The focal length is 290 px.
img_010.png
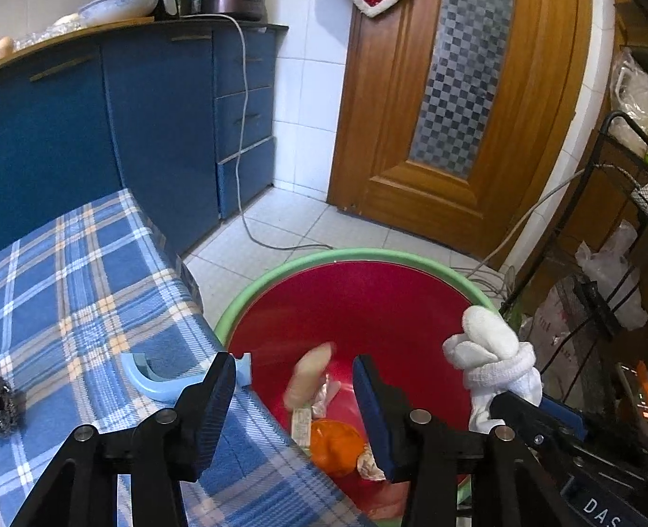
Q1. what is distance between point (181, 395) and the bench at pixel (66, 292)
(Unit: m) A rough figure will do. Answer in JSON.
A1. {"estimate_m": 0.18}

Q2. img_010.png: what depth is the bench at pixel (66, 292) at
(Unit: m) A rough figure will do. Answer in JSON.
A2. {"estimate_m": 0.17}

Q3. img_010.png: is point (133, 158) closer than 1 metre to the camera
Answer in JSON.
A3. {"estimate": true}

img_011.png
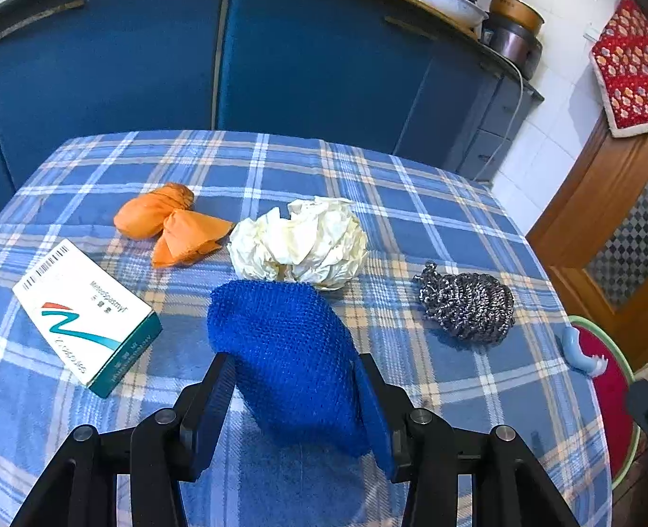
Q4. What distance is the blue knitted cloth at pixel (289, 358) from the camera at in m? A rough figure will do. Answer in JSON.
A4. {"estimate_m": 0.11}

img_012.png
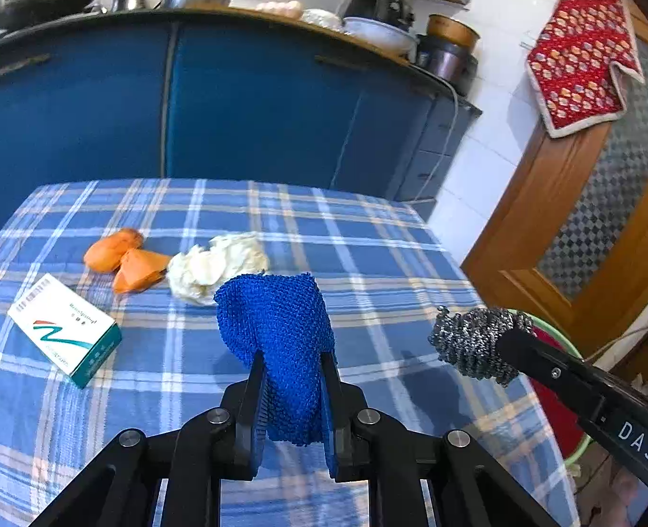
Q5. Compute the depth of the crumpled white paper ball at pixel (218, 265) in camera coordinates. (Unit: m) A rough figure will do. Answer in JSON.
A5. {"estimate_m": 0.18}

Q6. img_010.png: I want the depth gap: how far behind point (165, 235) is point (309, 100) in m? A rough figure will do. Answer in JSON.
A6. {"estimate_m": 0.25}

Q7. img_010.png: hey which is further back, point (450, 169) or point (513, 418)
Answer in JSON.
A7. {"estimate": "point (450, 169)"}

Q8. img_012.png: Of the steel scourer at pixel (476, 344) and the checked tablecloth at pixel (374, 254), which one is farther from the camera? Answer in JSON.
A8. {"estimate": "checked tablecloth"}

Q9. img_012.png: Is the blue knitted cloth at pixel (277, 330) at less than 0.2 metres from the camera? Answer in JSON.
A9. {"estimate": true}

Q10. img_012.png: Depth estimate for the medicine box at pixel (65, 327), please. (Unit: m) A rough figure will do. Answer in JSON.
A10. {"estimate_m": 0.13}

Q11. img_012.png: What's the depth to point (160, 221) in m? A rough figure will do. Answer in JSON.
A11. {"estimate_m": 0.26}

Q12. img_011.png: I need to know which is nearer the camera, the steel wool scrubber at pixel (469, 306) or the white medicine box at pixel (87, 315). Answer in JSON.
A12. {"estimate": "white medicine box"}

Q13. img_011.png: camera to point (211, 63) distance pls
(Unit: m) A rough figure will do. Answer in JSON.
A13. {"estimate_m": 0.35}

